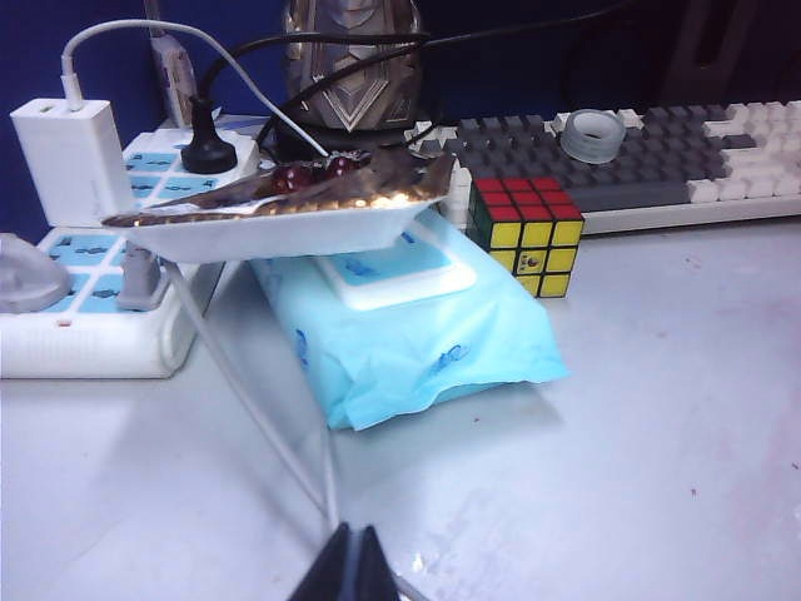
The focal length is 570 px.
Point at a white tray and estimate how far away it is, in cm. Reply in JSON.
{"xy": [343, 231], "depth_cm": 21.7}
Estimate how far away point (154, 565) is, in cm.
21.3
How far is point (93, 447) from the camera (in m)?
0.255
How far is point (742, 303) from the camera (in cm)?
35.6
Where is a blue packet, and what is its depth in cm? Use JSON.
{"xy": [382, 363], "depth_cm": 23.9}
